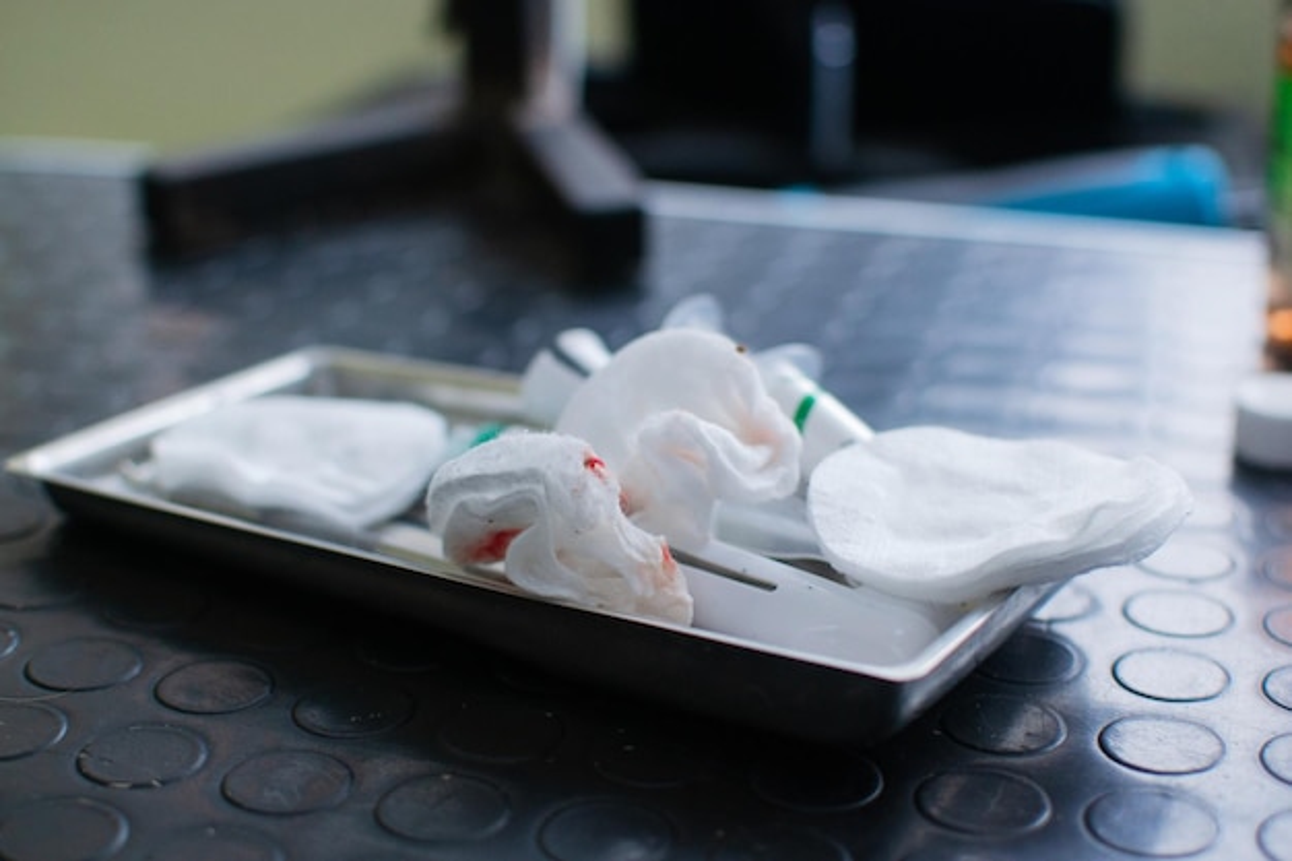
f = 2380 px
camera depth of the stainless steel tray @ (x=494, y=603): 16.8 inches.
pixel (x=110, y=684) z-depth: 17.3 inches.
camera range to pixel (x=863, y=709): 15.5 inches.
pixel (x=1216, y=451) or pixel (x=411, y=715) in front: Pixel (x=411, y=715).
3D distance between pixel (x=411, y=715) and the stainless steel tray @ (x=494, y=603): 1.0 inches.
true distance pixel (x=110, y=684) to pixel (x=863, y=709): 5.6 inches.
